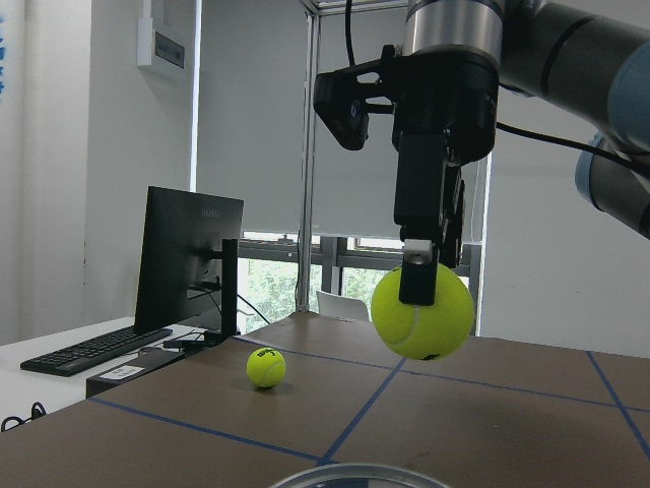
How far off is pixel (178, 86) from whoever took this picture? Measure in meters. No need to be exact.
2.60
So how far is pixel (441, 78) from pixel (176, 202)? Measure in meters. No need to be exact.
0.83
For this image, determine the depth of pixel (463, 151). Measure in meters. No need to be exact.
0.34
